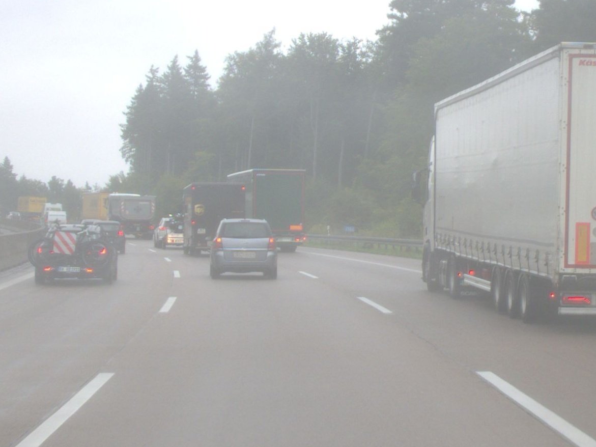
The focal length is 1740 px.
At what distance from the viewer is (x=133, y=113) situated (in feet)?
128

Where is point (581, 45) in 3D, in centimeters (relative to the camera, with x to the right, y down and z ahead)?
(370, -231, 2270)

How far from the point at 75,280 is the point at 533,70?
18243mm

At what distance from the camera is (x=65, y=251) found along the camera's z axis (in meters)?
38.7

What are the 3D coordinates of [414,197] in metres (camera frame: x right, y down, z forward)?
(1.54, -0.35, 23.08)

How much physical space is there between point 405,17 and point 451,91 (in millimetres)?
1143

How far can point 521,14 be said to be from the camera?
2279 cm

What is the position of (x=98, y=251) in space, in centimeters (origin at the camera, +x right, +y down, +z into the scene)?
(-444, 62, 3903)

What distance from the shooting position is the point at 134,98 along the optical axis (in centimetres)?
3903

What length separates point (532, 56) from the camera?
2279 centimetres

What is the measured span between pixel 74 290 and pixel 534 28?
1847cm

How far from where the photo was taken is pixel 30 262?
127 ft

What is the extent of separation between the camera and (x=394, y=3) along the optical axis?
2297cm

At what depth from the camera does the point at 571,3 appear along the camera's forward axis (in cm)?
2277

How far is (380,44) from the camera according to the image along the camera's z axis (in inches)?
904
